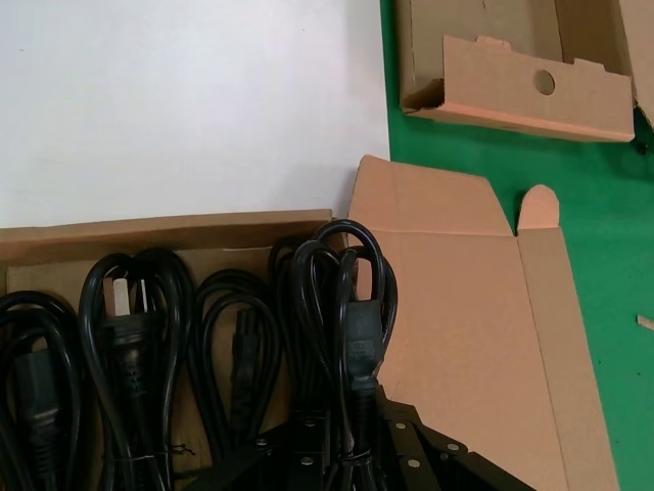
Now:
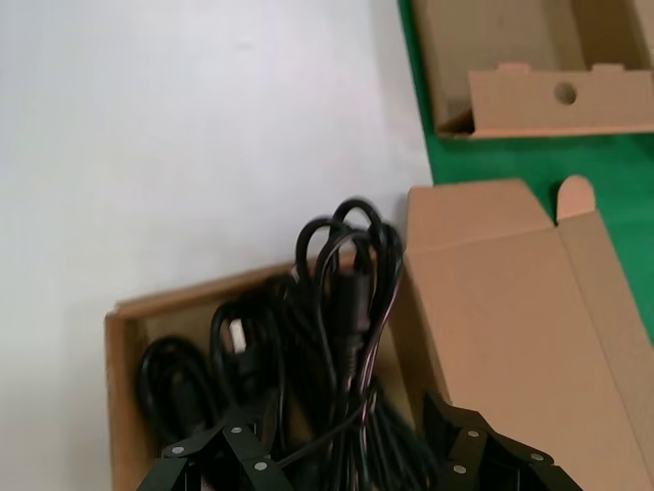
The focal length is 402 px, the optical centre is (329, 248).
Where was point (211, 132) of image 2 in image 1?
[136, 57]
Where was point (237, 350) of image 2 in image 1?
[118, 313]
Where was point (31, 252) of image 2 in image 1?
out of view
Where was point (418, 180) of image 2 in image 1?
[374, 152]
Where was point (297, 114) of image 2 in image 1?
[246, 56]
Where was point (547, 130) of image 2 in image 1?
[520, 117]
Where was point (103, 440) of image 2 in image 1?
out of view
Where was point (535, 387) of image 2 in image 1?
[474, 401]
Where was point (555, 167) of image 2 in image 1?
[522, 167]
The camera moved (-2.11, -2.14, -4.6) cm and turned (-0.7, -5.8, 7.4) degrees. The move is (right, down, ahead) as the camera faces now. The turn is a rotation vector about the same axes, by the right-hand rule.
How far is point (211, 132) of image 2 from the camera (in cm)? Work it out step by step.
In image 1: (136, 57)
Lens distortion: small
Without the rotation = (136, 57) rotated by (0.7, 5.8, -7.4) degrees = (161, 83)
Disparity in x = 161 - 211 = -50 px
Pixels from centre = 161 - 329 = -168 px
Depth = (focal length · move right - pixels from centre · move ahead) / disparity = (402 · (-2.11) - (-168) · (-4.6)) / (-50) = (-848.22 - 772.8) / (-50) = -1621.02 / (-50) = 32.4 cm
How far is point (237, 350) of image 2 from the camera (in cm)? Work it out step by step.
In image 1: (118, 313)
Lens distortion: small
Without the rotation = (118, 313) rotated by (0.7, 5.8, -7.4) degrees = (177, 328)
Disparity in x = 177 - 237 = -60 px
Pixels from centre = 177 - 329 = -152 px
Depth = (focal length · move right - pixels from centre · move ahead) / disparity = (402 · (-2.11) - (-152) · (-4.6)) / (-60) = (-848.22 - 699.2) / (-60) = -1547.42 / (-60) = 25.8 cm
